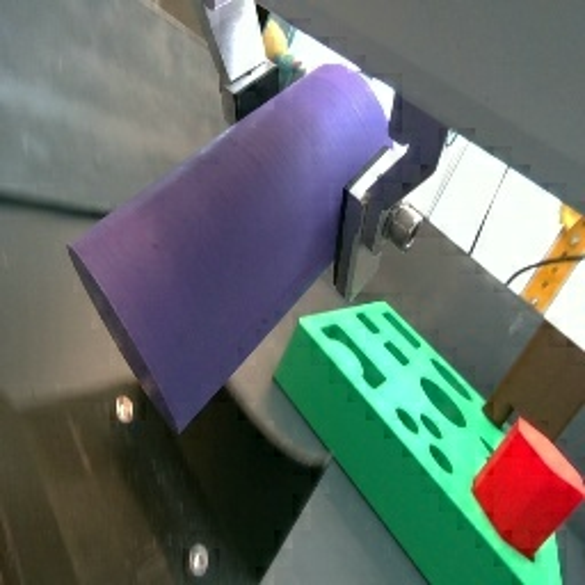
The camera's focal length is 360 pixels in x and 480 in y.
Between the spot at column 277, row 126 and the spot at column 14, row 213, the more distant from the lens is the spot at column 14, row 213.
Ranking the spot at column 179, row 126 and the spot at column 316, row 186 by depth, the farther comes out as the spot at column 179, row 126.
The photo places the spot at column 179, row 373 at a depth of 9.4 centimeters.
Comparing how far the spot at column 327, row 147 and the spot at column 309, row 442 are from the camera, the nearer is the spot at column 327, row 147.
